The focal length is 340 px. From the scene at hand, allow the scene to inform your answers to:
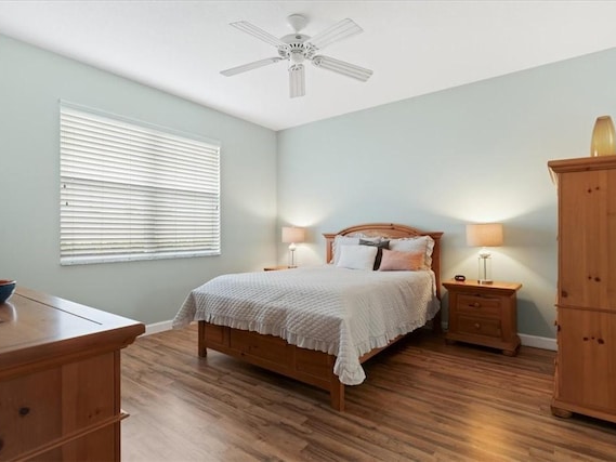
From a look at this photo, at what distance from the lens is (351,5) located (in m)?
2.45

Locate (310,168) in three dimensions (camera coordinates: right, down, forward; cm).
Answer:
(3, -95, 517)

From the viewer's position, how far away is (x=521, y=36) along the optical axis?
2815mm

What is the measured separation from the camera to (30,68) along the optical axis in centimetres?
300

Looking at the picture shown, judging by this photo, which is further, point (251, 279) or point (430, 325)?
point (430, 325)

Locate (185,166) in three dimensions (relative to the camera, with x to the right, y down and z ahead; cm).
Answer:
(-151, -80, 425)

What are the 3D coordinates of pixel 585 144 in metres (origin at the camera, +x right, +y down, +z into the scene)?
(2.56, -0.80, 3.13)

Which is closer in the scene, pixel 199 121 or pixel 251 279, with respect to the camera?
pixel 251 279

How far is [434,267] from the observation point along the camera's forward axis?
389cm

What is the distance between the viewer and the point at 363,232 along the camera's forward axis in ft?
14.6

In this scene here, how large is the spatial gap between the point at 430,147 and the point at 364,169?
2.96ft

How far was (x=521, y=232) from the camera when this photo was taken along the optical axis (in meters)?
3.44

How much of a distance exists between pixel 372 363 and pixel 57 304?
2.52 metres

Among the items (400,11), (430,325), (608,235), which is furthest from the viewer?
(430,325)

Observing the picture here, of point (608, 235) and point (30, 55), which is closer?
point (608, 235)

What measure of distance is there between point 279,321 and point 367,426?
0.89 m

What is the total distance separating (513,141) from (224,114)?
3.52 metres

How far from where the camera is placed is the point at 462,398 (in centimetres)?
233

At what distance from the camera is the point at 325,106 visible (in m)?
4.46

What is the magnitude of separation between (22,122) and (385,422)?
12.1ft

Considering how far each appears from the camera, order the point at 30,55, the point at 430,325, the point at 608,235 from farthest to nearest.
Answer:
1. the point at 430,325
2. the point at 30,55
3. the point at 608,235

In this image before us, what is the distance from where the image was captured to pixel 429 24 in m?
2.64

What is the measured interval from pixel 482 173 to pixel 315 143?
7.76 feet
